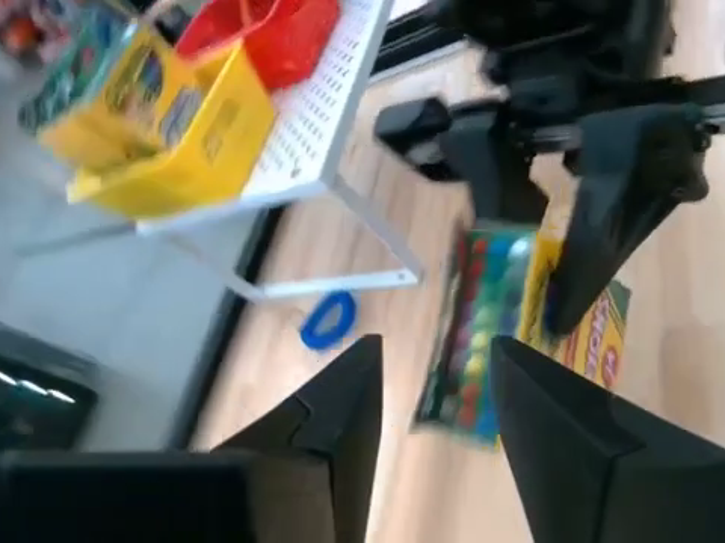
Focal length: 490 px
How much is the distance from the spot at pixel (348, 151) to the spot at pixel (106, 302)? Answer in millimetres.
2573 mm
If I'm looking through this camera, how far away is the spot at pixel (678, 306)? Answer in millimetres.
272 mm
Is the spot at pixel (79, 309) nearer the camera than the spot at pixel (706, 314), or is it the reverse?
the spot at pixel (706, 314)
Tell me the distance from the viewpoint to the spot at pixel (92, 267). Answer in millimetres.
3116 mm
The spot at pixel (92, 267) and the spot at pixel (627, 501): distance? Answer in millimetres.
3496 mm
Find the distance between the spot at pixel (348, 151) and the camera. Answer in millimetres.
569 mm
What's the depth to the spot at pixel (106, 302)? Answer in millimetres.
2730 mm
